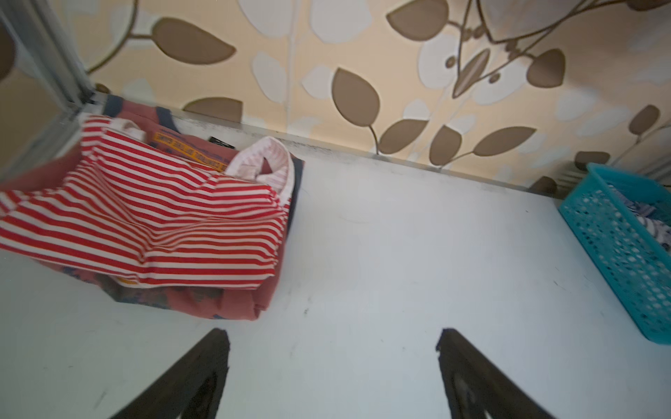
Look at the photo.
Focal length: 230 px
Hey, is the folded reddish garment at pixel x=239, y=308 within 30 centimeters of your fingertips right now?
yes
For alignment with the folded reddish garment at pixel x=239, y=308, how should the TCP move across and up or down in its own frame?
left: 9.4 centimeters; down: 9.8 centimeters
